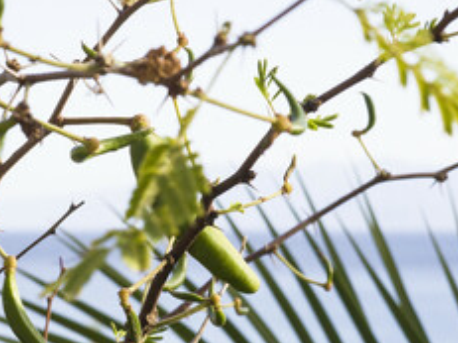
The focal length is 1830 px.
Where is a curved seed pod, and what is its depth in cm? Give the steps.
Location: (209, 240)
Opposite edges: (133, 143), (248, 292)
Span in pixels = sqrt((248 - 133)^2 + (292 - 143)^2) = 188 px
Physical span: about 5.4 cm
Depth = focal length * physical span / span in pixels = 1830 * 5.4 / 188 = 52.6 cm
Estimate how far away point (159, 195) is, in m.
0.442
